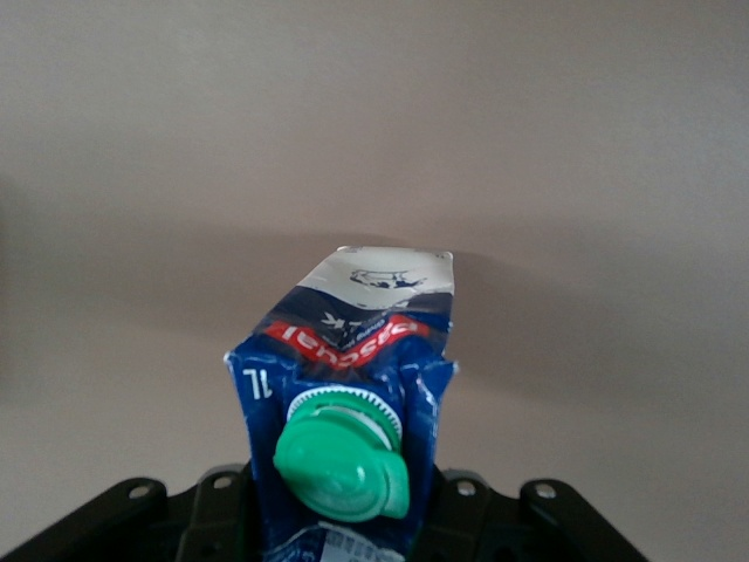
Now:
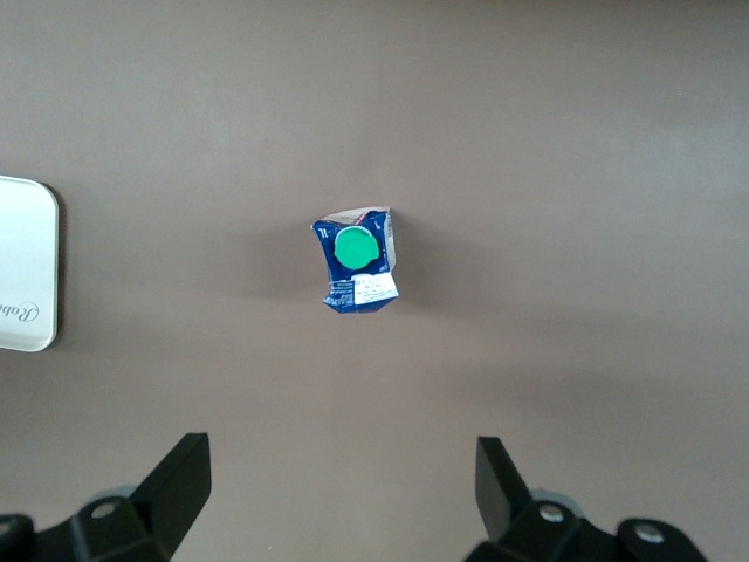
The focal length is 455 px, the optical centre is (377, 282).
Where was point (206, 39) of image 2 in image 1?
out of view
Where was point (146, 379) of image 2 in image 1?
[107, 450]
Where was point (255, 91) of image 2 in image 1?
[276, 41]
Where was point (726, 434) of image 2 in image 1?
out of view
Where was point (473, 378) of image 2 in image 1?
hidden
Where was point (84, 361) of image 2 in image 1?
[20, 418]
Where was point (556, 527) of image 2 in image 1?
on the gripper
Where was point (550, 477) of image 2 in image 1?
out of view
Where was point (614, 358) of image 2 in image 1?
out of view
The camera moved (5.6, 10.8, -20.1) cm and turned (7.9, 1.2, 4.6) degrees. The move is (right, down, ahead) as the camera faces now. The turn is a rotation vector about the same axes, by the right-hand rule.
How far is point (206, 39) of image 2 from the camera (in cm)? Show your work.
Same point in image 1: out of view, so can't triangulate
Estimated depth ≈ 51.7 cm
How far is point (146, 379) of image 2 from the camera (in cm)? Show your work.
Same point in image 1: (107, 450)
Lens distortion: small
Corrected for the turn = (107, 450) rotated by (-7.9, -1.2, -4.6) degrees = (93, 552)
Disparity in y = 552 − 379 = 173 px
Pixels from centre = 552 − 282 = 270 px
Depth = (focal length × move down − pixels from centre × move ahead) / disparity = (455 × 10.8 − 270 × (-20.1)) / 173 = (4914 − (-5427)) / 173 = 10341 / 173 = 59.8 cm
